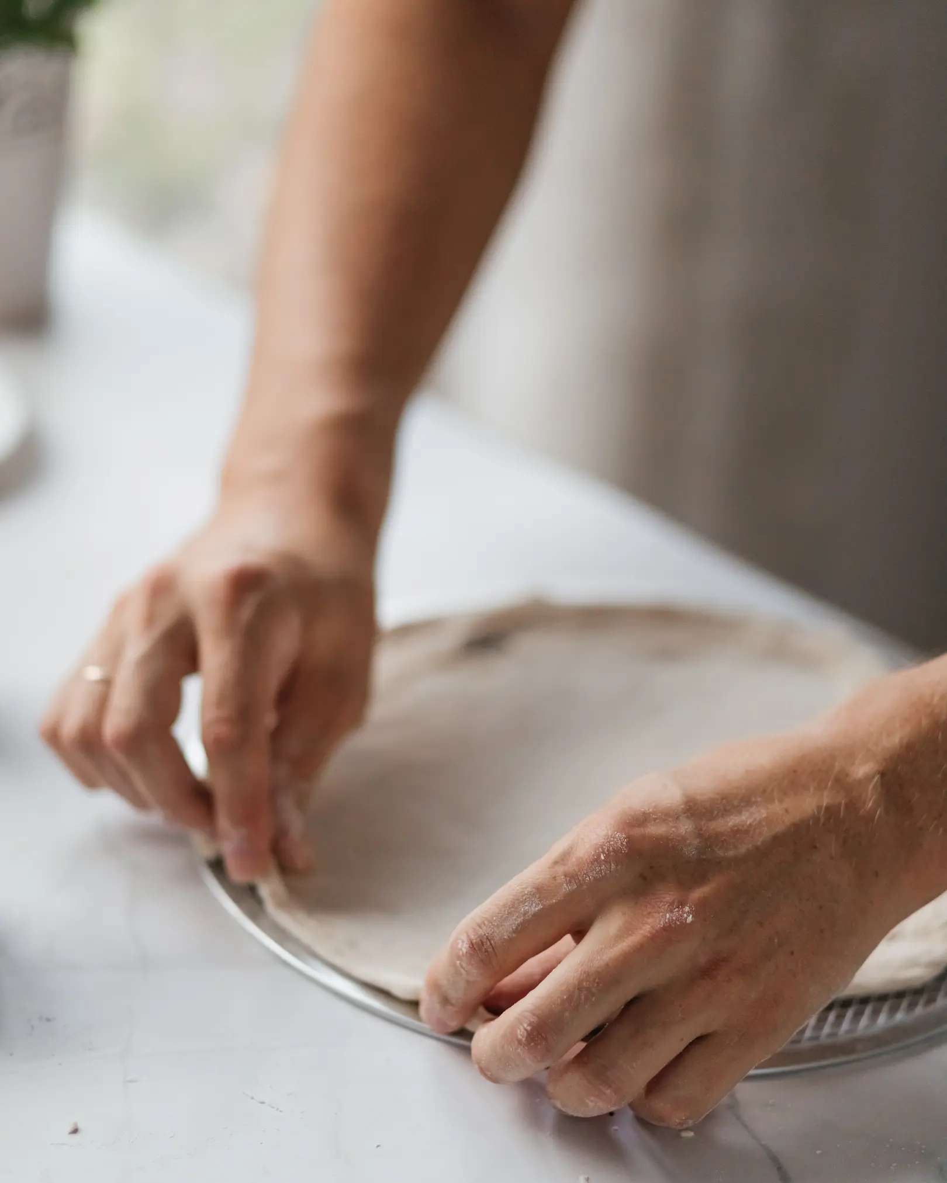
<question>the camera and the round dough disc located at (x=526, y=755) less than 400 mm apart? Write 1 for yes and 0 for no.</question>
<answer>0</answer>
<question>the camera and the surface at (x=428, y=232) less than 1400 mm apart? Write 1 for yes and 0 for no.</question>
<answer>1</answer>
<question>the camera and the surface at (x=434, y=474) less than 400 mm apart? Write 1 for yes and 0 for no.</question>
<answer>0</answer>
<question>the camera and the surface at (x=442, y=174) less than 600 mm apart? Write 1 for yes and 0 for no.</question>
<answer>0</answer>
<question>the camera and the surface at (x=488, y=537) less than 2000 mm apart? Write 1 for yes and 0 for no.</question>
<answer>1</answer>
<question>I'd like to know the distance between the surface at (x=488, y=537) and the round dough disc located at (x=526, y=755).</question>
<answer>roughly 20.1 cm</answer>
